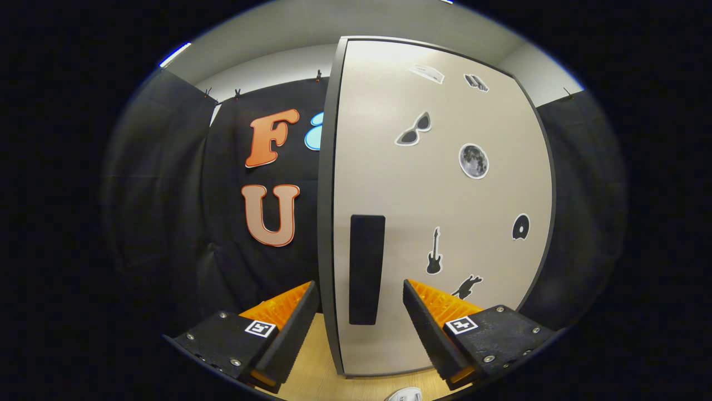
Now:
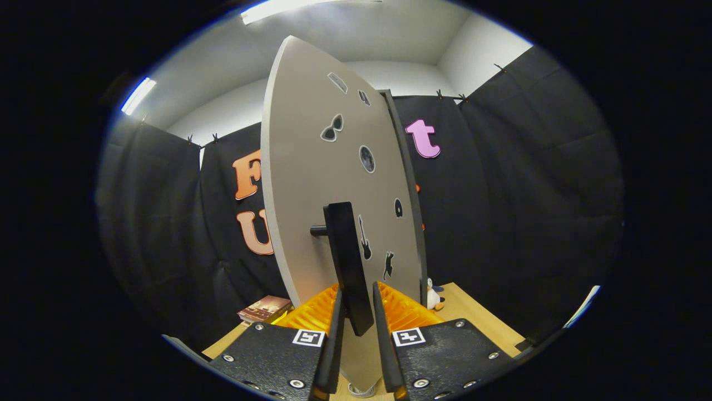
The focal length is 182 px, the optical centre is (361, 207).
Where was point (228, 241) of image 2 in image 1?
[225, 218]
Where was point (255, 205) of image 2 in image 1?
[271, 178]
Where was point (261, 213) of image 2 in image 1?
[278, 191]
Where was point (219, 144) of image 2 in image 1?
[241, 101]
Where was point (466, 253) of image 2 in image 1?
hidden
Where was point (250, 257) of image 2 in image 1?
[249, 244]
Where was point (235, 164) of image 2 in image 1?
[254, 123]
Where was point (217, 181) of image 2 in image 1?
[227, 141]
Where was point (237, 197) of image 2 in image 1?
[247, 164]
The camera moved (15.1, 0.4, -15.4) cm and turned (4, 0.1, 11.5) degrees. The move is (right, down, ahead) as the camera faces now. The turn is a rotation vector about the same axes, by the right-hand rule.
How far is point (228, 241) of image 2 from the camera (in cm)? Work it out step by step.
Same point in image 1: (225, 218)
Lens distortion: too large to triangulate
Depth ≈ 82.4 cm
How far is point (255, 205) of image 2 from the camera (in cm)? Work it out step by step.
Same point in image 1: (271, 178)
Lens distortion: too large to triangulate
Depth ≈ 84.1 cm
